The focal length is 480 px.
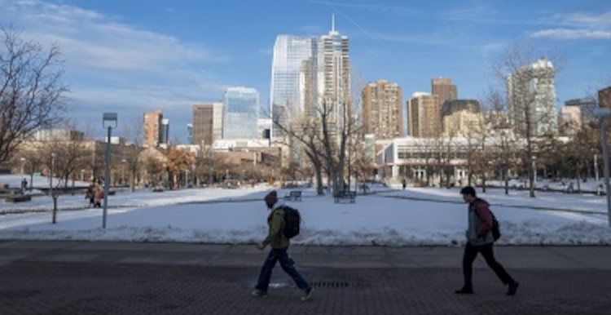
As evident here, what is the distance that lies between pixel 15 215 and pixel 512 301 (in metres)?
21.6

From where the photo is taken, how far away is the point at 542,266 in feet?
31.8

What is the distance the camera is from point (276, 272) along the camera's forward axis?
30.7 ft

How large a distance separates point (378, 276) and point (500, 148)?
112 feet

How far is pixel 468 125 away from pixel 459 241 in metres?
38.0

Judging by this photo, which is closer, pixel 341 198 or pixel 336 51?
pixel 341 198

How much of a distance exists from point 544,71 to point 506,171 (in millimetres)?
10782

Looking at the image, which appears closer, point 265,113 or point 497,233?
point 497,233

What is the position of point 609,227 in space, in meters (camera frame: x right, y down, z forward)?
(9.04, 2.07, 14.17)

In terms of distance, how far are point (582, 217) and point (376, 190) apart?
37501 millimetres

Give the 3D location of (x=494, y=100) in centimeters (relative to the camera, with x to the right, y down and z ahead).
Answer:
(1439, -432, 3638)

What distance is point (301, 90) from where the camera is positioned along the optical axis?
59344 mm

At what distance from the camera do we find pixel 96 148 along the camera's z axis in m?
74.2

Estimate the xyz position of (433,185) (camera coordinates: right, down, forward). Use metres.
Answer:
(20.82, 4.56, 77.38)

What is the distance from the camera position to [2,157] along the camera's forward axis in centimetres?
2153

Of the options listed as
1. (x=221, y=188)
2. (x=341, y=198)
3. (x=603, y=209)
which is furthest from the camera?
(x=221, y=188)

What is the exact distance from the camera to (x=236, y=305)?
22.0ft

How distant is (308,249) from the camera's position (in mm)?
12188

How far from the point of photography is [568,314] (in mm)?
6062

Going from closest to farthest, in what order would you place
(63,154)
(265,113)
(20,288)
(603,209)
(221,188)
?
(20,288), (603,209), (265,113), (63,154), (221,188)

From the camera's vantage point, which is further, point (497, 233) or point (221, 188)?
point (221, 188)

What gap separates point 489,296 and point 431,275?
1818 millimetres

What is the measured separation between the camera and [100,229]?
14.9 m
